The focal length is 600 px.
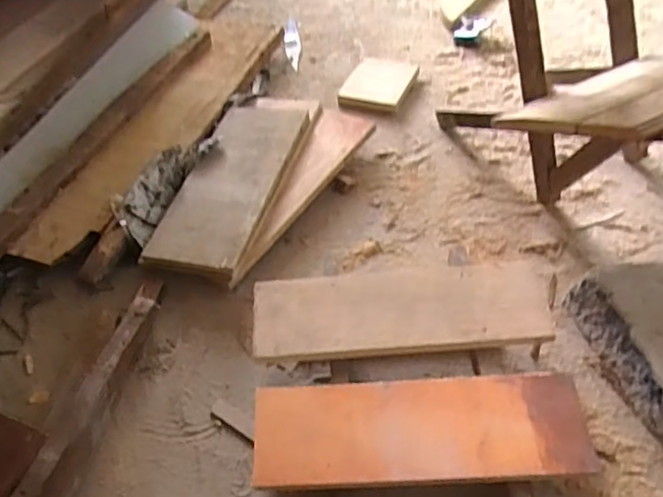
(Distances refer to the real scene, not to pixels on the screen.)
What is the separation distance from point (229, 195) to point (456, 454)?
1.647ft

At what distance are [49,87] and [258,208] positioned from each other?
523mm

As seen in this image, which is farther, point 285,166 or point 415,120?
point 415,120

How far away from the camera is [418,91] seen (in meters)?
1.138

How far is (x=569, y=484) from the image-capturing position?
65.2cm

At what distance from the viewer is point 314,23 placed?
131.1 cm

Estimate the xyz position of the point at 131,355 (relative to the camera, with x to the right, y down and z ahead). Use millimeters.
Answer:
(-257, 137, 751)

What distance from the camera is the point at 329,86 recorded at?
3.840ft

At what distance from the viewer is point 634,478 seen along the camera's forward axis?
25.95 inches

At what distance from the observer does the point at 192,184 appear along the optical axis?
0.947m

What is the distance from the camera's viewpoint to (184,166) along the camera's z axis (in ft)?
3.158

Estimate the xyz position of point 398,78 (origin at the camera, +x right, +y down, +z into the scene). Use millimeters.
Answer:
(119, -306, 1131)

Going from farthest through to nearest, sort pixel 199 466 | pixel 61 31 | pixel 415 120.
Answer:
pixel 61 31
pixel 415 120
pixel 199 466

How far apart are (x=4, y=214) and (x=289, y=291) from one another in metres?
0.477

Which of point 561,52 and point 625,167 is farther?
point 561,52

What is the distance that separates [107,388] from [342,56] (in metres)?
0.810

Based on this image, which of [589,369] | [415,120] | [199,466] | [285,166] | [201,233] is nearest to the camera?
[199,466]

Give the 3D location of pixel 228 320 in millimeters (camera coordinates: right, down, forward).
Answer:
(-142, 100, 816)

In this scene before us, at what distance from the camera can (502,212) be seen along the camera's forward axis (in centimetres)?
92.9

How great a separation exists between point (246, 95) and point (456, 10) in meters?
0.504

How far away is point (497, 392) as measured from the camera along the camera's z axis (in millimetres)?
669

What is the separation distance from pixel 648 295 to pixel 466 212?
0.935 feet

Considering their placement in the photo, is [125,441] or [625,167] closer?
[125,441]
